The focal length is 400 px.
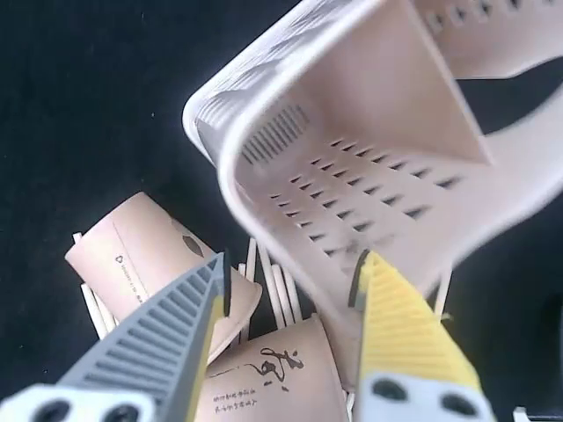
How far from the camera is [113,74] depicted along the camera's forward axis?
23.0 centimetres

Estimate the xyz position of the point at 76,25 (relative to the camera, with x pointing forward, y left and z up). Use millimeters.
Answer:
(224, 109, 100)

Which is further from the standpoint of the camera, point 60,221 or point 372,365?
point 60,221

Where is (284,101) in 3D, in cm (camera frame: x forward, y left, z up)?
(25.6, -0.8, 6.6)

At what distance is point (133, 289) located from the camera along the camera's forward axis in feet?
0.637

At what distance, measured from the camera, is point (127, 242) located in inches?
7.81

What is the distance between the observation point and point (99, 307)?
248 mm

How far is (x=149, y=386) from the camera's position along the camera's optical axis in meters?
0.079

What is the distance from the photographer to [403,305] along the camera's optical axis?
0.344 ft

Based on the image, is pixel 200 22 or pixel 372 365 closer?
pixel 372 365

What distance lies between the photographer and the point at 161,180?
0.243 m

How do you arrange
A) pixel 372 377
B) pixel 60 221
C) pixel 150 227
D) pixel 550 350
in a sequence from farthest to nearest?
pixel 550 350 > pixel 60 221 > pixel 150 227 > pixel 372 377

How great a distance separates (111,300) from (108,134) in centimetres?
9.7

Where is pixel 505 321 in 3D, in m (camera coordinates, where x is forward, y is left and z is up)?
(0.294, -0.171, -0.085)

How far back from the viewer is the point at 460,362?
85mm

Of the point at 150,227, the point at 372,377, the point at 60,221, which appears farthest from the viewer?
the point at 60,221

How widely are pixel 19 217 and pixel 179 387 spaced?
0.665ft

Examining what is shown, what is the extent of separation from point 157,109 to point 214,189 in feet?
0.190

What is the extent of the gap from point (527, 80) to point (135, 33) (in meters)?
0.255

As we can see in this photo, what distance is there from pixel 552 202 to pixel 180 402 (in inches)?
11.94

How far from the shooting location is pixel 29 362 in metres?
0.249

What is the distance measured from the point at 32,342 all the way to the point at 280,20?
9.75 inches

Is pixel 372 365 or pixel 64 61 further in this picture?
pixel 64 61
